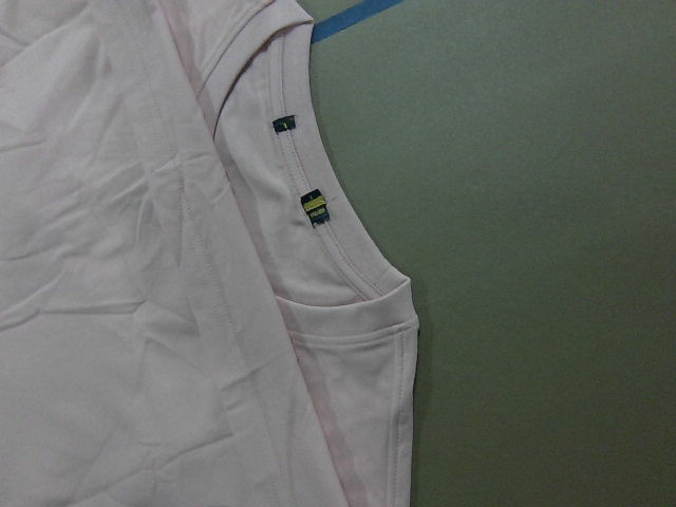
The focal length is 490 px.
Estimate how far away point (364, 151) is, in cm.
26.4
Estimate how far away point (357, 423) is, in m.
0.257
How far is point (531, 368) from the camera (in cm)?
23.9
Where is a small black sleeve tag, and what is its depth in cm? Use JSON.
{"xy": [313, 201], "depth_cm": 26.8}
